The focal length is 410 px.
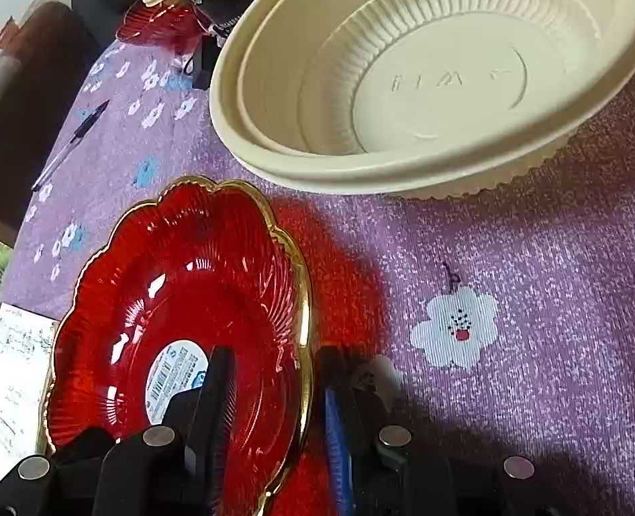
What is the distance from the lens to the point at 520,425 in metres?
0.09

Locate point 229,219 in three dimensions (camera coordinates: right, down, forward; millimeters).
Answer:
(-34, -15, 155)

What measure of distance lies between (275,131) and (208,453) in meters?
0.10

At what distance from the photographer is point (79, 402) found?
174 mm

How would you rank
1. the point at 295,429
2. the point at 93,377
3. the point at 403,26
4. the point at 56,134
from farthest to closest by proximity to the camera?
1. the point at 56,134
2. the point at 93,377
3. the point at 403,26
4. the point at 295,429

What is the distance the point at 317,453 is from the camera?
0.11 meters

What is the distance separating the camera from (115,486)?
6.0 centimetres

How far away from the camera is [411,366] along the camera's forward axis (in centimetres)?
11.3

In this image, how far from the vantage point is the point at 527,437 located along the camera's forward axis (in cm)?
8.7

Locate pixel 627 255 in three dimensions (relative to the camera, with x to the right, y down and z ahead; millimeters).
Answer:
(84, -1, 88)

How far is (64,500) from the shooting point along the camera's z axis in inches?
2.35

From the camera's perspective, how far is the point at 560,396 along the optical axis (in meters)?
0.09

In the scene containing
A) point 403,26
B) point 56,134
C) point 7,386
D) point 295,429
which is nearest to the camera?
point 295,429

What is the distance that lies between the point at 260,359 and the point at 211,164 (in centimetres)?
11.3

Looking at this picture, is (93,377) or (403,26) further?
(93,377)

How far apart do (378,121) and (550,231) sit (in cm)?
7.7

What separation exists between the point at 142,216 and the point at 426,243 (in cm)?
12.8

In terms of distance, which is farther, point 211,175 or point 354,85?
point 211,175

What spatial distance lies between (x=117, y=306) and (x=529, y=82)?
8.10 inches

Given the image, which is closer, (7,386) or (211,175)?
(211,175)

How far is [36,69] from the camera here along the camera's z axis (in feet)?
3.73

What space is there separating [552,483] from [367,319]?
0.243 ft

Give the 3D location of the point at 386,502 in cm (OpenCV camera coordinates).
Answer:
(1.4, 4.6, 6.8)
